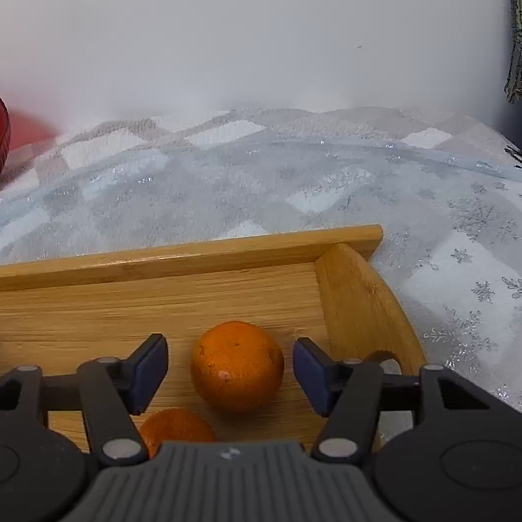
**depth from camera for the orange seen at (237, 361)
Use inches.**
5.9

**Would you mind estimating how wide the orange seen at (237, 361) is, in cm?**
4.0

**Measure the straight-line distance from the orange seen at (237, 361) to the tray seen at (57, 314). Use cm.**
13.6

